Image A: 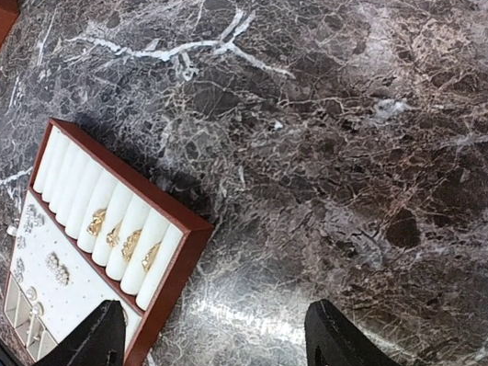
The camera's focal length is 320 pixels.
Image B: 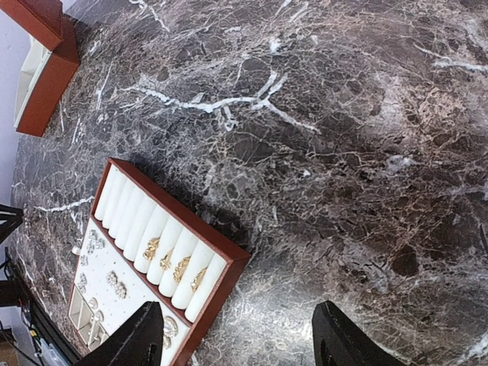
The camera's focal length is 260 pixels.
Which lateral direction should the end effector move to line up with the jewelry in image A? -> Left
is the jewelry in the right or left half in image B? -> Left
